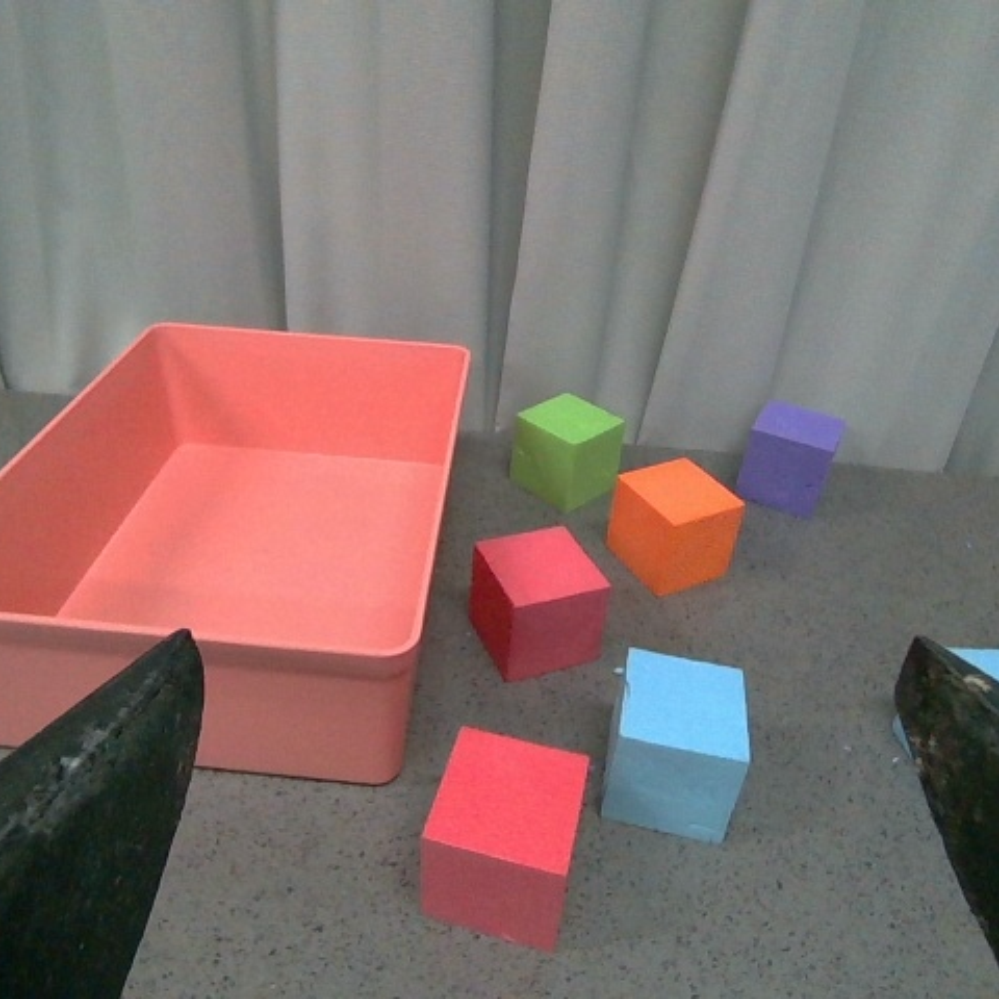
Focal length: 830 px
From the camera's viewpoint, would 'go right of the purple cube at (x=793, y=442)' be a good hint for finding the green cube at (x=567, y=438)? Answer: No.
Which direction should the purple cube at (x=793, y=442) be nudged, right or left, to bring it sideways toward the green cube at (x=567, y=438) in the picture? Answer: Left.
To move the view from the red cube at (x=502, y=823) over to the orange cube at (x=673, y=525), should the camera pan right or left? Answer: Right.
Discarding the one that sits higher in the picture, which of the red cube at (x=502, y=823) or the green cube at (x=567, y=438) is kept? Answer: The red cube.
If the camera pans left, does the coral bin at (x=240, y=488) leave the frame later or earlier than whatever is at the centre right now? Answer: Later.
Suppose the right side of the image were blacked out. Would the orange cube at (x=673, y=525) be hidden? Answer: Yes.
